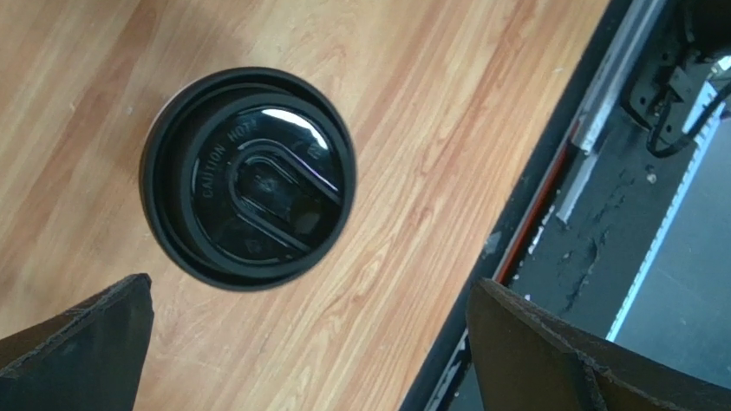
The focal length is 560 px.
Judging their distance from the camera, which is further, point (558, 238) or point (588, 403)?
point (558, 238)

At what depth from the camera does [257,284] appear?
0.221 m

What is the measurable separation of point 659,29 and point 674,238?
0.580ft

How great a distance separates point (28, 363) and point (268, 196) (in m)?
0.134

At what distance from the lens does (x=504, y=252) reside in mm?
435

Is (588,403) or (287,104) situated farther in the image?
(287,104)

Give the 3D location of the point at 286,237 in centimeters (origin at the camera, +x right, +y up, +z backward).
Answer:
(-3.1, -1.2, -21.7)

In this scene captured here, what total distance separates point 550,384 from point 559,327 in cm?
1.5

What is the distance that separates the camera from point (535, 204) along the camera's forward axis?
43.9cm

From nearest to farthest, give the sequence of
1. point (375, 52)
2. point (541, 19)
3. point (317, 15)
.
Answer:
point (317, 15) → point (375, 52) → point (541, 19)

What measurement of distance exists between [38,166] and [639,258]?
0.451m

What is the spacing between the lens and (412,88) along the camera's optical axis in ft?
1.199

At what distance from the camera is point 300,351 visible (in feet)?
1.142

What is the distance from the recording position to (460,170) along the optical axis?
0.393 metres

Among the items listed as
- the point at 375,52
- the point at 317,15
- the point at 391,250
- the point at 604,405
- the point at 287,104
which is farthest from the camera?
the point at 391,250

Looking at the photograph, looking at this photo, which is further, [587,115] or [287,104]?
[587,115]

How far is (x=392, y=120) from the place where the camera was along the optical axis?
361 millimetres

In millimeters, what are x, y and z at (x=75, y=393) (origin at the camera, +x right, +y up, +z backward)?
(-52, -34, -95)

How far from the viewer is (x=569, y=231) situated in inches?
17.62

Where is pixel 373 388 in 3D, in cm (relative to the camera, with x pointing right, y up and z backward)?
(0.5, -12.4, -37.9)

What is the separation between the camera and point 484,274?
42.5 cm

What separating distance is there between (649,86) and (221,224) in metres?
0.389

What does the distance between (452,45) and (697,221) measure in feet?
0.991
